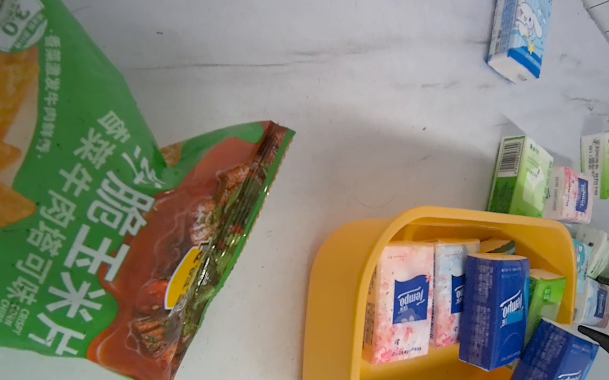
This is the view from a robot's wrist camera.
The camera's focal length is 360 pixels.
range to the yellow storage box at (326, 295): 197 millimeters
depth of the surface at (159, 165): 135 millimeters
the surface at (93, 93) depth (from camera): 118 millimeters
depth of the green-and-orange snack bag at (14, 184): 109 millimeters
the surface at (303, 146) observed depth: 228 millimeters
the surface at (223, 341) depth: 197 millimeters
the surface at (391, 303) distance from viewpoint: 225 millimeters
